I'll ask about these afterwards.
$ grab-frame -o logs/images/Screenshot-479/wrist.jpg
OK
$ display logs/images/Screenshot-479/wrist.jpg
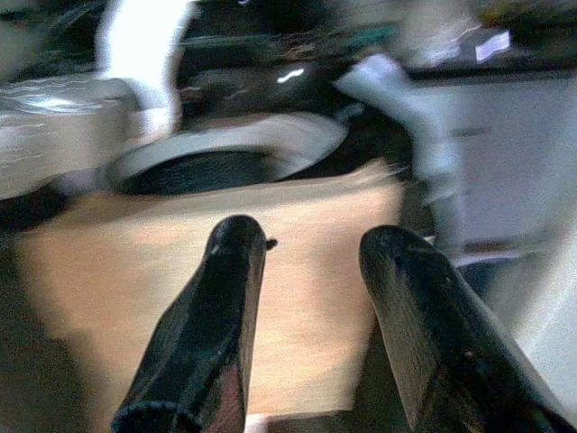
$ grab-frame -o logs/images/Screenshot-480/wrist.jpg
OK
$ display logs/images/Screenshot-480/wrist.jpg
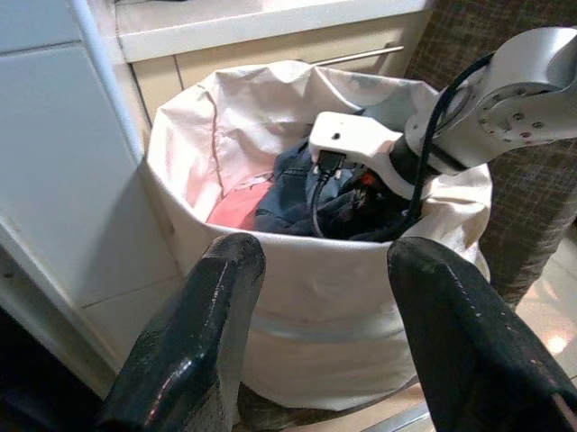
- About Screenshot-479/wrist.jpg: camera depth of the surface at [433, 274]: 72 mm
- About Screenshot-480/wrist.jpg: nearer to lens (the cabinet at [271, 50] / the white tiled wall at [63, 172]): The white tiled wall
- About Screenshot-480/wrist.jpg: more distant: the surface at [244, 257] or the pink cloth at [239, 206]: The pink cloth at [239, 206]
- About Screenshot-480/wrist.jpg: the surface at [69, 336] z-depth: 473 mm
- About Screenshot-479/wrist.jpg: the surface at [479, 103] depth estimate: 916 mm
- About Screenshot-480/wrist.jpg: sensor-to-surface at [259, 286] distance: 104 mm
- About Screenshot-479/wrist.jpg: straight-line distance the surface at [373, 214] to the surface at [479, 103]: 727 mm
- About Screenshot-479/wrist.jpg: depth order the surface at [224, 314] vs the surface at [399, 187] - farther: The surface at [399, 187]
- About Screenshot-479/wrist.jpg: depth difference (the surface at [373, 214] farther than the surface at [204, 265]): 300 mm
